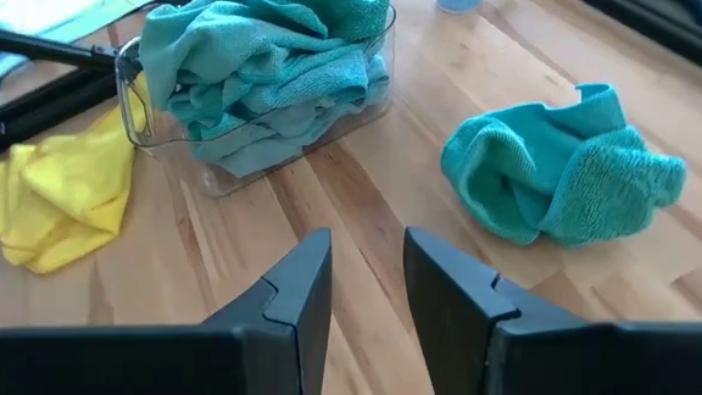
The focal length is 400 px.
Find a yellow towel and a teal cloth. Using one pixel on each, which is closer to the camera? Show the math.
Yellow towel: at (53, 193), depth ≈ 41.6 cm
Teal cloth: at (553, 173), depth ≈ 28.7 cm
Depths: 28.7 < 41.6
Closer: teal cloth
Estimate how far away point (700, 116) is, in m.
0.345
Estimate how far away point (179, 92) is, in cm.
38.6
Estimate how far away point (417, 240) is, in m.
0.094
